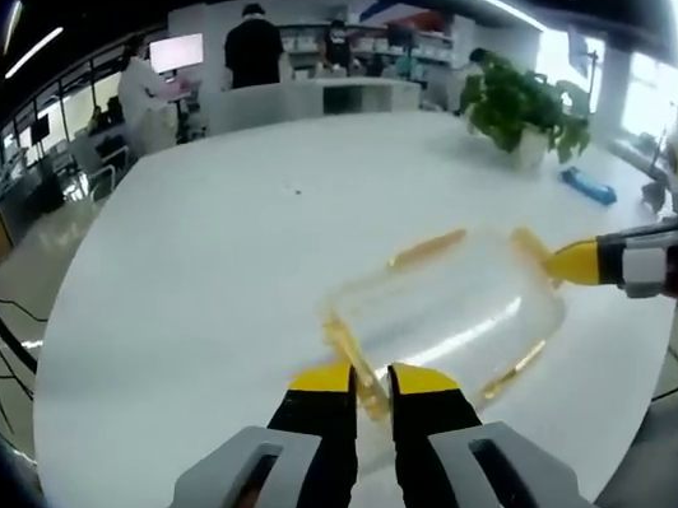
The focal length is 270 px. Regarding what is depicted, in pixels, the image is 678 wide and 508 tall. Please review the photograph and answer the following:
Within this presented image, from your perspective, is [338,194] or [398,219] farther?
[338,194]

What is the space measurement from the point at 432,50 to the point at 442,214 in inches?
196.15

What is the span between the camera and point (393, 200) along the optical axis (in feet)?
1.444

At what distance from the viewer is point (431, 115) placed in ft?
3.483

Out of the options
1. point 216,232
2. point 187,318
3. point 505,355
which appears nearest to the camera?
point 505,355

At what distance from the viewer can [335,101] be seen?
3.050 m

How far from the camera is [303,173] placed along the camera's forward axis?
0.535 m

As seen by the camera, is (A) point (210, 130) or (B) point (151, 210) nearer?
(B) point (151, 210)

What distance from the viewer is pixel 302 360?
0.230m

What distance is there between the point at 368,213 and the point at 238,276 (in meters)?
0.213

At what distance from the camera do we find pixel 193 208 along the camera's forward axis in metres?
0.455

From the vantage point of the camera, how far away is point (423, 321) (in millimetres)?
228

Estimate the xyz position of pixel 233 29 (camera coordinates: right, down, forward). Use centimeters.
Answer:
(-84.2, -159.9, 136.4)

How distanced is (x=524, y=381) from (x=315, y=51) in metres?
4.443

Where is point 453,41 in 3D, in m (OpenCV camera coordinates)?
(2.011, -3.973, 3.561)

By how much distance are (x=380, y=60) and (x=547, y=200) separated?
4.304 m

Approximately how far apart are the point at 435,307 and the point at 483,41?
609.3 centimetres

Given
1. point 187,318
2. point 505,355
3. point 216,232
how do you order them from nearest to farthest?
1. point 505,355
2. point 187,318
3. point 216,232

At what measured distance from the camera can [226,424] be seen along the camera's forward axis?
0.180m

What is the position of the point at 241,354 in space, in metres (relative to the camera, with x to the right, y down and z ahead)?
(-0.094, 0.096, 0.235)

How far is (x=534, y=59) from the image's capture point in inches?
118.26

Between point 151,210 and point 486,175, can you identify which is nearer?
point 151,210

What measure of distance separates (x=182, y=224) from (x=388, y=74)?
12.829 ft
